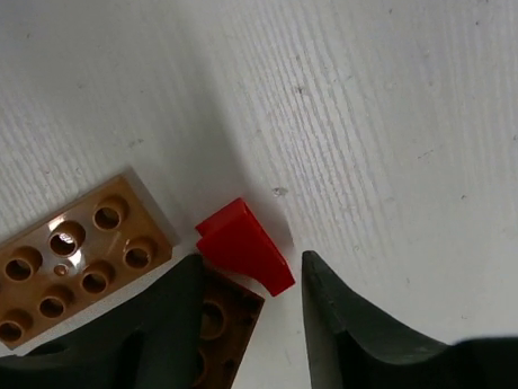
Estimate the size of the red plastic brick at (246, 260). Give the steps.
Real size ≈ 3.1 cm
Edges: (214, 215), (267, 289)
Size in the image = √((267 − 214)² + (289 − 215)²) = 91 px
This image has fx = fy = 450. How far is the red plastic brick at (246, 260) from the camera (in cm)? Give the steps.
Depth = focal length × real size ÷ size in the image = 450 × 3.1 ÷ 91 = 15.3 cm
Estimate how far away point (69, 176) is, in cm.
14.2
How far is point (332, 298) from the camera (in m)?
0.10
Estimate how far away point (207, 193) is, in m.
0.15
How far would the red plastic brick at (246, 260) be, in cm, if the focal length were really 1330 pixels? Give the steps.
Depth = focal length × real size ÷ size in the image = 1330 × 3.1 ÷ 91 = 45.3 cm
